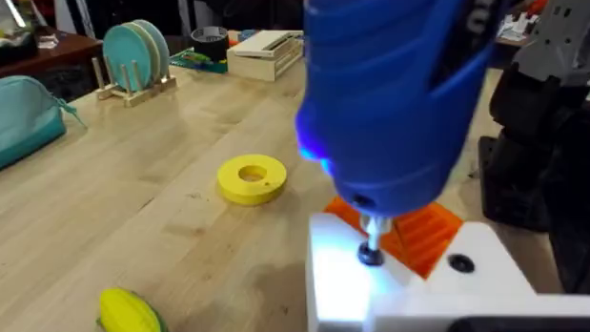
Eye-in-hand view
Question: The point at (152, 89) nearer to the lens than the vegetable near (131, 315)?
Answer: No.

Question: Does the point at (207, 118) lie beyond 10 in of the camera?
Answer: Yes.

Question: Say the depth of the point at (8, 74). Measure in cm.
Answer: 107 cm.

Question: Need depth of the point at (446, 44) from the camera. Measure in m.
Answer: 0.08 m.

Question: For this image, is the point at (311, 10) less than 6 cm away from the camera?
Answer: No.

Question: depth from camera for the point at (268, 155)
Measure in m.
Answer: 0.52 m.

